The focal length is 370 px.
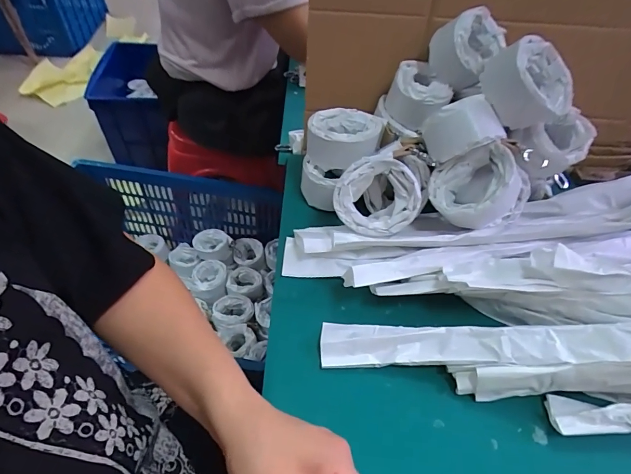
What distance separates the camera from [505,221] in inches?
20.35

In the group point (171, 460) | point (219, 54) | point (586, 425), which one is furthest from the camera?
point (219, 54)

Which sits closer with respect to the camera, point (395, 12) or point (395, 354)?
point (395, 354)

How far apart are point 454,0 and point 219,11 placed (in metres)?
0.456

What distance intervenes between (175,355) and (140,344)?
41 millimetres

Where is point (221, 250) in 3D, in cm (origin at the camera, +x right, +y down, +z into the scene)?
(-27.9, 4.0, 110.2)

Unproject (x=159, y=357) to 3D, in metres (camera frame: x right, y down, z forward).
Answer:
(-0.121, 0.093, 0.289)

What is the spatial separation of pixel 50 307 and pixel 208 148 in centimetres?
88.1

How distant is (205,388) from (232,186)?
0.816 meters

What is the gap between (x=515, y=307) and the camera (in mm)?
419

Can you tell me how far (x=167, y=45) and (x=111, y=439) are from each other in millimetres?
864

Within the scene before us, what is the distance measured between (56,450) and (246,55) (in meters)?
0.812

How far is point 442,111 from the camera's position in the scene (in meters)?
0.425

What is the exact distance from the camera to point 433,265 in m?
0.413

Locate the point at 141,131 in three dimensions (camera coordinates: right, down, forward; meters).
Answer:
(-0.649, -0.390, 1.392)

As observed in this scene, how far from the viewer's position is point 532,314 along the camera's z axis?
416mm

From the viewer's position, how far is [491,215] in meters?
0.439

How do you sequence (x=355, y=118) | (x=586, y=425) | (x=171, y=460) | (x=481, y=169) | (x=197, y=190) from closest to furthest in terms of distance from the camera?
(x=586, y=425)
(x=171, y=460)
(x=481, y=169)
(x=355, y=118)
(x=197, y=190)

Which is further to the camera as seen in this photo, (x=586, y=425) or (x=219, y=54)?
(x=219, y=54)

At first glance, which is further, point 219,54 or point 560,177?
point 219,54

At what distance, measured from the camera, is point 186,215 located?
1134mm

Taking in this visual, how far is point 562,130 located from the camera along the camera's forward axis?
0.498 meters

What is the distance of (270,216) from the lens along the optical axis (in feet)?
3.422
